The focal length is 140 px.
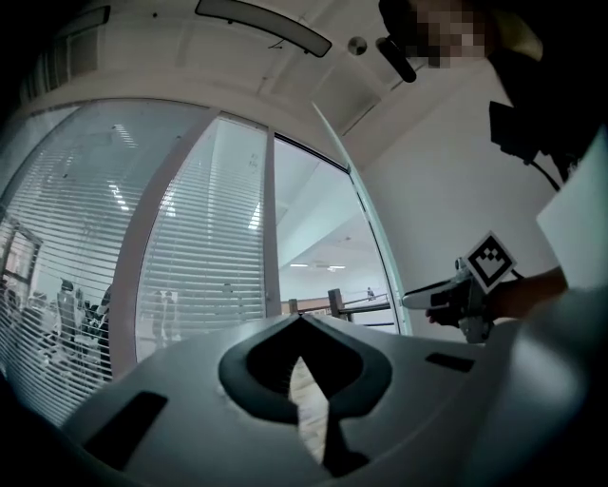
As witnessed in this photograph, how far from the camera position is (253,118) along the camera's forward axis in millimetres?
837

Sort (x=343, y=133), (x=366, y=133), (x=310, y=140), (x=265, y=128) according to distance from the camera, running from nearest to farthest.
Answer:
(x=265, y=128) → (x=310, y=140) → (x=366, y=133) → (x=343, y=133)

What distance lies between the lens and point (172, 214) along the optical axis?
0.38 metres

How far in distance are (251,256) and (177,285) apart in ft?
0.83

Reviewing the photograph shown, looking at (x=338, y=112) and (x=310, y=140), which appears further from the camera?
(x=338, y=112)

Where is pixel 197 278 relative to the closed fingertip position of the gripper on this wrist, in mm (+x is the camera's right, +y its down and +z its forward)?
(-325, 49, 255)

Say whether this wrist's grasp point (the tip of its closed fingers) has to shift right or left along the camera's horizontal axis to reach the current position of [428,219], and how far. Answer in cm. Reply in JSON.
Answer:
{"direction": "right", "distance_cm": 103.7}

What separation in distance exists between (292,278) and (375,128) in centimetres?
365.3

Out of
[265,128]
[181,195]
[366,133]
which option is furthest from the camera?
[366,133]

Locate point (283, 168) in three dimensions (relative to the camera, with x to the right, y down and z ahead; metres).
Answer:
(-0.383, -1.486, 2.617)

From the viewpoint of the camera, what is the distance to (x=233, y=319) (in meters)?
0.38

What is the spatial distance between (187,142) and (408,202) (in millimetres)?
1650

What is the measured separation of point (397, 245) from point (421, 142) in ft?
3.48

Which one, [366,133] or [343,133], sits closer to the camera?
[366,133]

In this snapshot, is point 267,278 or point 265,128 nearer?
point 267,278

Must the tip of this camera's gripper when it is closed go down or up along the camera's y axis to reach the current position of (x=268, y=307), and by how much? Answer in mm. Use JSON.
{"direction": "down", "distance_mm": 153}

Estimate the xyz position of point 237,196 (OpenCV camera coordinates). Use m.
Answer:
(-0.276, -0.199, 0.551)

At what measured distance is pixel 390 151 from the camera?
1.26m

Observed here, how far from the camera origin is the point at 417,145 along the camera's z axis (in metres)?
1.00

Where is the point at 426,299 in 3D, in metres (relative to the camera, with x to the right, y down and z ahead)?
(0.201, 0.090, 0.182)

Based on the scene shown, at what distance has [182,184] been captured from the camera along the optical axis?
1.410ft

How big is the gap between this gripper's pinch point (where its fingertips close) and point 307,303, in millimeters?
3641

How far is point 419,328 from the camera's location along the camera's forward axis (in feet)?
2.81

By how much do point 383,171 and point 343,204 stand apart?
30.44 inches

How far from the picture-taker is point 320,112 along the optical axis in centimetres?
175.8

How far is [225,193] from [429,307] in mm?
701

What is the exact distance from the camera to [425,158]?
957 mm
